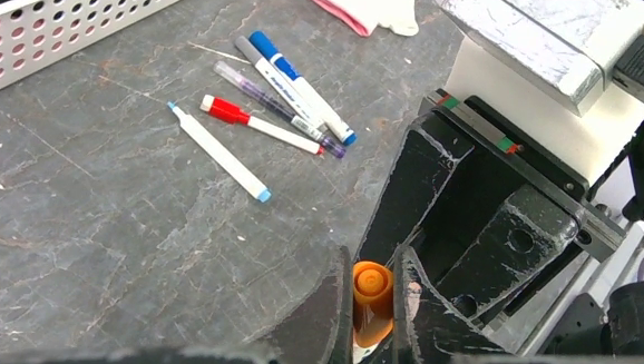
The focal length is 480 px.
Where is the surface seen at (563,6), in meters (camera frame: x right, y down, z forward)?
(0.052, -0.038, 0.100)

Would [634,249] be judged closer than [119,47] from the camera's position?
No

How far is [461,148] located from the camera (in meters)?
0.145

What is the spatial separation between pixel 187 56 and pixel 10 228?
20.5cm

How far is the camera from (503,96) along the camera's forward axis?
0.150 m

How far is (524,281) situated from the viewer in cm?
14.0

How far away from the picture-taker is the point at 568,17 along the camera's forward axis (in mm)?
99

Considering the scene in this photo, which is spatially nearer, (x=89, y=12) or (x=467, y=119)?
(x=467, y=119)

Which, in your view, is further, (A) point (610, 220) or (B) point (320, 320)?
(A) point (610, 220)

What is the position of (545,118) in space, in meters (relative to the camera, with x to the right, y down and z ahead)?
(0.069, -0.020, 0.142)

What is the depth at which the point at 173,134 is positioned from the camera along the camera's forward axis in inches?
15.97

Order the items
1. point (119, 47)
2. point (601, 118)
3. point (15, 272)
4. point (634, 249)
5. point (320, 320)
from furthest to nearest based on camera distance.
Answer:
point (634, 249), point (119, 47), point (15, 272), point (601, 118), point (320, 320)

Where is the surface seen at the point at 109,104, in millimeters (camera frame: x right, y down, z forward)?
(-162, -60, 396)

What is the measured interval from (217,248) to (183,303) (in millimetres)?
48

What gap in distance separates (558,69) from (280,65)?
39.7 cm

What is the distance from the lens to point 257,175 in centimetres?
41.8

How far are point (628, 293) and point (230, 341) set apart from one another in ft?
1.039

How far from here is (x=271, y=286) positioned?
372mm

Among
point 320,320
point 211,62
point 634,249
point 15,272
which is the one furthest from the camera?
point 634,249

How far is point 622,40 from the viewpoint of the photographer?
0.096 meters

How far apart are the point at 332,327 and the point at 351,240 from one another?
33.9cm

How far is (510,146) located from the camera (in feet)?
0.483

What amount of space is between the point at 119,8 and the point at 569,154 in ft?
1.231
